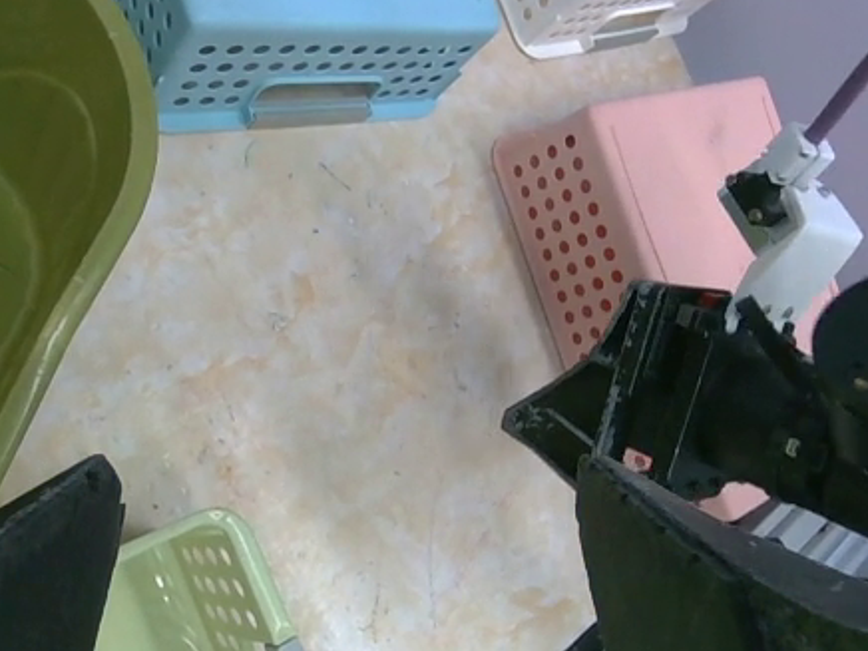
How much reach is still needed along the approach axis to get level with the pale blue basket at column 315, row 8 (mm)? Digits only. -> 302
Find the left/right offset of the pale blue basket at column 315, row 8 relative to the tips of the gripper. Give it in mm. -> left 18
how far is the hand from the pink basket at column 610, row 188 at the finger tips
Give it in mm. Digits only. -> 378
